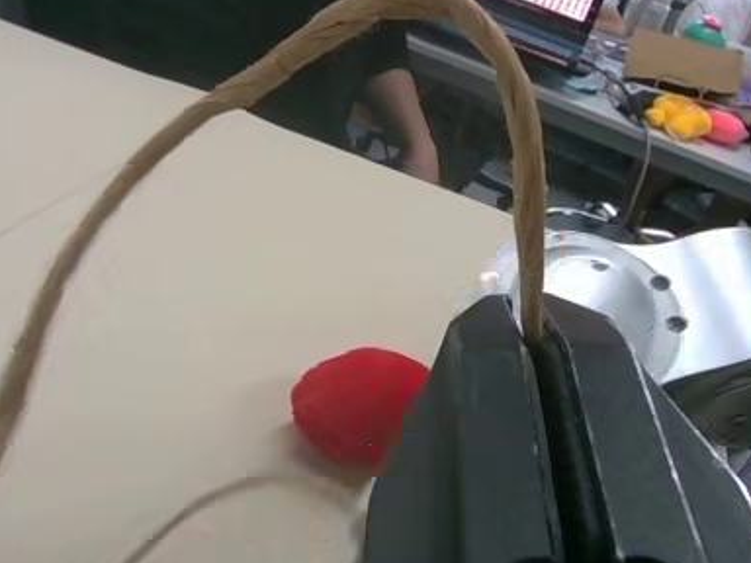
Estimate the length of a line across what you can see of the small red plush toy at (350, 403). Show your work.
Real span ~ 5.4 cm
Endpoints: (327, 455), (376, 349)
Apparent span = sqrt((376 - 327)**2 + (455 - 349)**2) = 117 px
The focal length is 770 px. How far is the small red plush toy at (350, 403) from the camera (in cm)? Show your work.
Depth = focal length * real span / apparent span = 770 * 5.4 / 117 = 35.5 cm
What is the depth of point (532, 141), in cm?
8.2
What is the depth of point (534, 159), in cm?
8.2
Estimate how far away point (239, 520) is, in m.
0.309
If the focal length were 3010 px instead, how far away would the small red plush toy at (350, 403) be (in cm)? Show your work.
Depth = focal length * real span / apparent span = 3010 * 5.4 / 117 = 138.9 cm
